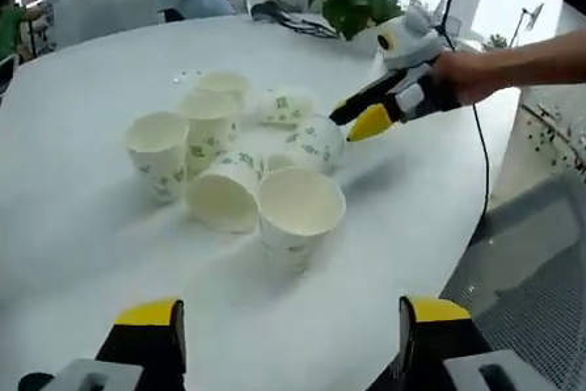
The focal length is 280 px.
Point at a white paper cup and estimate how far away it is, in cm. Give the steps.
Position in the image: (302, 202)
Edge pixels: (258, 191), (323, 238)
Span in pixels = √((323 − 258)² + (238 − 191)²) = 80 px
Actual span ≈ 6.4 cm
Depth = focal length × actual span / span in pixels = 280 × 6.4 / 80 = 22.4 cm
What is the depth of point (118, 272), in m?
0.223
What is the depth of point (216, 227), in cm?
28.4
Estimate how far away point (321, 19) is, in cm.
128.5
